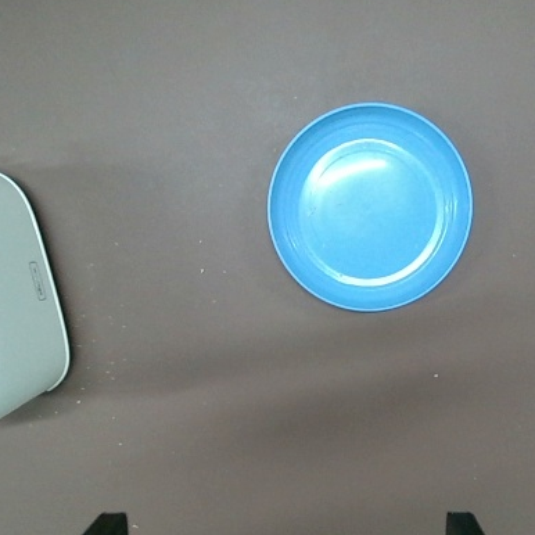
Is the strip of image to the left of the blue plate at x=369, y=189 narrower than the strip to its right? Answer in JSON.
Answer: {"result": "no"}
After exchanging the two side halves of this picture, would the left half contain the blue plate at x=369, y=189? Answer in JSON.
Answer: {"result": "yes"}
